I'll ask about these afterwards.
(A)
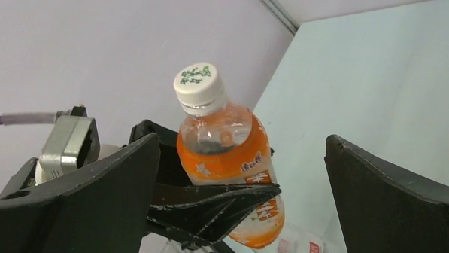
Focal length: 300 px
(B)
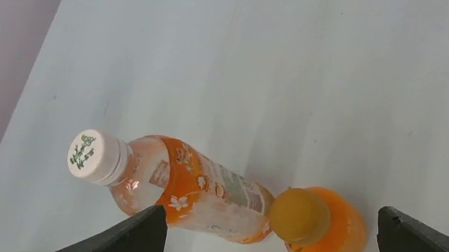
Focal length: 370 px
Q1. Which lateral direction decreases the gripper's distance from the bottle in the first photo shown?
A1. right

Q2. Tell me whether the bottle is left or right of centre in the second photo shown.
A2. right

